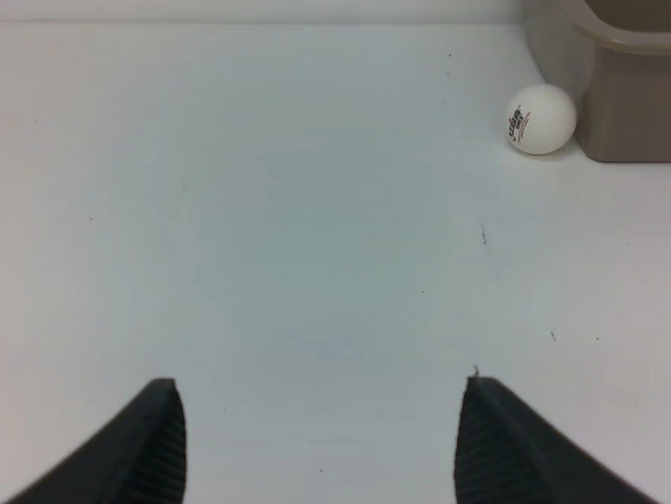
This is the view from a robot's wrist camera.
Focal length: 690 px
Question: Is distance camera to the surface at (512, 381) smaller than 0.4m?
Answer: yes

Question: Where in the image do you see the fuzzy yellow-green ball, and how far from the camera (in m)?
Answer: I can't answer that: there isn't a fuzzy yellow-green ball in the photo.

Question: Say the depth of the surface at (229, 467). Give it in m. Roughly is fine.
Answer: roughly 0.25m

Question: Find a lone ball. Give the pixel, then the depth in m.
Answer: (540, 119), 0.40m

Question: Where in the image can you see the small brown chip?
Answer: The camera can't see the small brown chip from here.

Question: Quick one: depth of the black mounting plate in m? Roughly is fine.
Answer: I don't see a black mounting plate.

